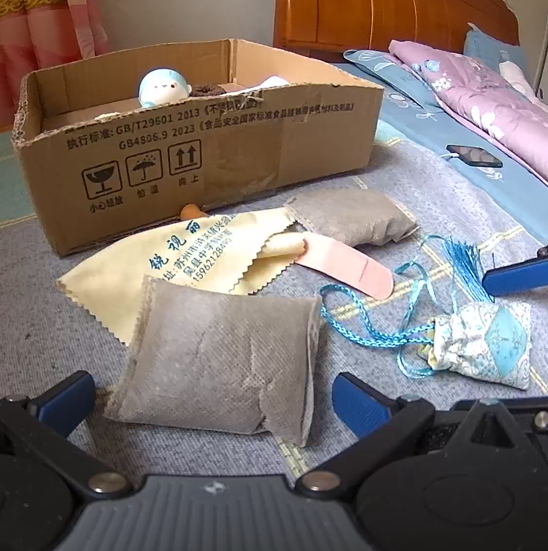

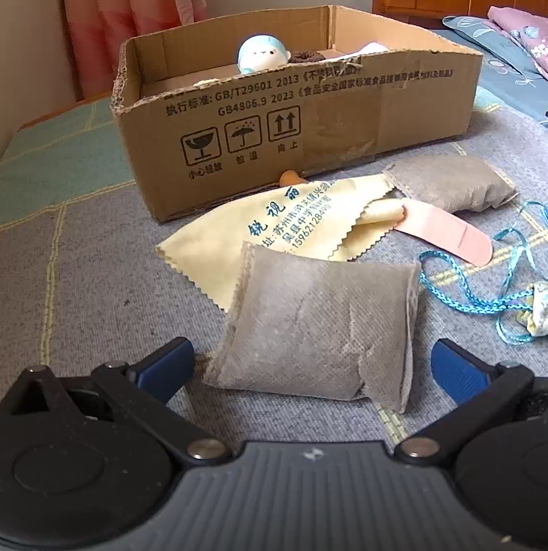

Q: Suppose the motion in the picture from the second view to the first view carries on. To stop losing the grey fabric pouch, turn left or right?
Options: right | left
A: left
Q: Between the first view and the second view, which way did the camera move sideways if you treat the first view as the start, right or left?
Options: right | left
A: left
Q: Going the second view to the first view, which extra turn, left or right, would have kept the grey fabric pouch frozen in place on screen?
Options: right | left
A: left
